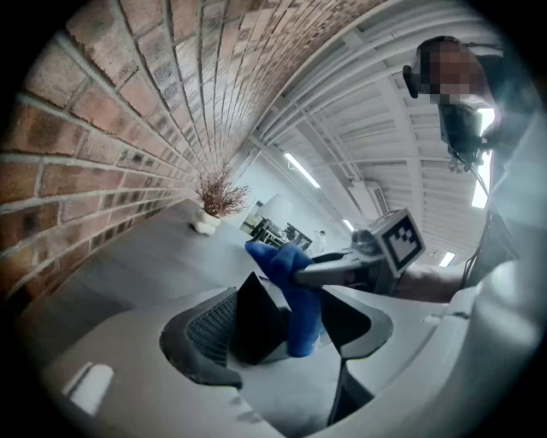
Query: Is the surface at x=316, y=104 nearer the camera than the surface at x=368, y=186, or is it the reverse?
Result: The surface at x=316, y=104.
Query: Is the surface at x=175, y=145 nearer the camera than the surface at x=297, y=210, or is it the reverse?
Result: The surface at x=175, y=145.
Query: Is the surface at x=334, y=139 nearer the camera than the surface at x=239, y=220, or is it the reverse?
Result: The surface at x=334, y=139.
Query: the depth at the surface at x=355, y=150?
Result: 2.00 m.
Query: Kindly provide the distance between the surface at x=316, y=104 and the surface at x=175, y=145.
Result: 2.03 m.
